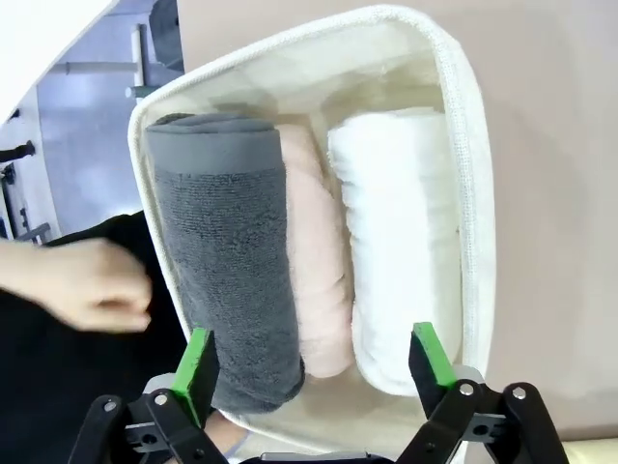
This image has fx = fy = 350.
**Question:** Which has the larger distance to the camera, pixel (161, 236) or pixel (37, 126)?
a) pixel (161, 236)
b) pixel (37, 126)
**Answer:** b

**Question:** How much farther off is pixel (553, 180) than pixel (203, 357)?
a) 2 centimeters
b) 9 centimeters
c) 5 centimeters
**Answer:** b

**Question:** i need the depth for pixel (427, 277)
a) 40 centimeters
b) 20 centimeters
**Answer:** b

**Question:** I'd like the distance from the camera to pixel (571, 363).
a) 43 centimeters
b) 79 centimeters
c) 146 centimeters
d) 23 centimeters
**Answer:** d

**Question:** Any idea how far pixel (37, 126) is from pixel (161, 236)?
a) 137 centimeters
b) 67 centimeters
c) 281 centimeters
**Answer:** c

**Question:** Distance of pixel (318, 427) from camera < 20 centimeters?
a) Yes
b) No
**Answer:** b

